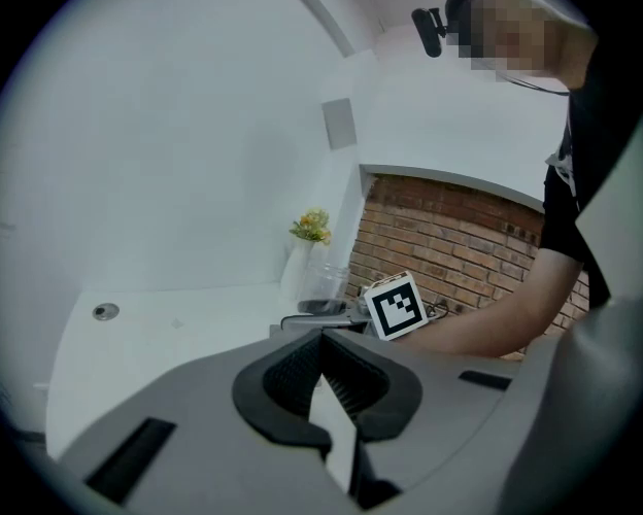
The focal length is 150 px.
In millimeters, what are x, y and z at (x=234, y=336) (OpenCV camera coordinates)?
(-199, 181, 307)

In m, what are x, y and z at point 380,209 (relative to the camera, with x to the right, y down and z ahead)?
(0.306, -0.248, 0.756)

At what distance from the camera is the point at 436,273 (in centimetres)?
60.5

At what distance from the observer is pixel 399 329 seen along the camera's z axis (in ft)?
0.56

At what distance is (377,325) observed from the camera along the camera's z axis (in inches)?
6.93

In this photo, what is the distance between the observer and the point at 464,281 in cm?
53.6

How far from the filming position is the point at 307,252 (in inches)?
22.83

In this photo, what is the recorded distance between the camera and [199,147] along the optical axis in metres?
0.30

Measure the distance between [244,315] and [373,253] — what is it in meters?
0.63

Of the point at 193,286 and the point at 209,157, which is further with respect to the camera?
the point at 193,286

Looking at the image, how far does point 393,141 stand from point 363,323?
2.543ft

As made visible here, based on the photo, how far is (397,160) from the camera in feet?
1.88

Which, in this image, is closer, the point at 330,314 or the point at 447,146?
the point at 330,314

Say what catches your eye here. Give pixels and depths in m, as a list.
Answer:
- cup (325, 287): 0.207 m

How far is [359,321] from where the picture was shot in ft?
0.61

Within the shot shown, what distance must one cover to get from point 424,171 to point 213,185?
2.554 feet

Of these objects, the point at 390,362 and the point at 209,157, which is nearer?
the point at 390,362

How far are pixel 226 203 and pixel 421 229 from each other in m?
0.80
